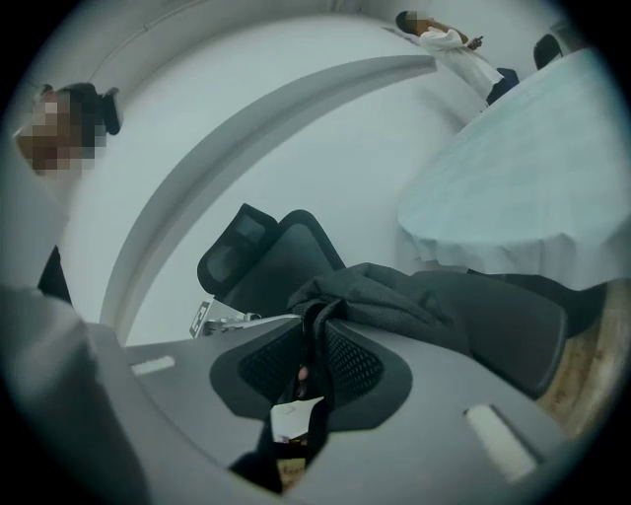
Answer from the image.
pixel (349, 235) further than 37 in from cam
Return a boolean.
false
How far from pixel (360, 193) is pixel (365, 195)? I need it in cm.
around 2.4 cm
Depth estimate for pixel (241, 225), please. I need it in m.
around 0.498 m
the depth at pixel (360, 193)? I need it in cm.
around 61.7 cm
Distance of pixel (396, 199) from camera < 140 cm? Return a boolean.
true
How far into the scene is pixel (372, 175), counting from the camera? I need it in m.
around 0.626 m
